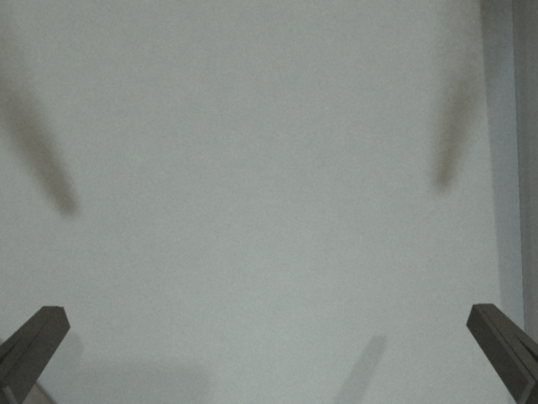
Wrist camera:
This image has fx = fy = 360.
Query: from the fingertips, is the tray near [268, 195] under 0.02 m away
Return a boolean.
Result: False
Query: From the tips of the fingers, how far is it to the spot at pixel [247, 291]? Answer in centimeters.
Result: Approx. 2.5 cm.
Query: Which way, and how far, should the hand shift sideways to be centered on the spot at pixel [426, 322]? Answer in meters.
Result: 0.053 m right.
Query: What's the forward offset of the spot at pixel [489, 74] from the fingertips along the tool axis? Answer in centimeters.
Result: Approx. 2.8 cm.
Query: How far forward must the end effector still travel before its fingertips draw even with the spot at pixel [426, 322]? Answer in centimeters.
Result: Approx. 2.3 cm.
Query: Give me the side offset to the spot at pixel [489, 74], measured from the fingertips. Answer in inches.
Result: 2.1 in right.
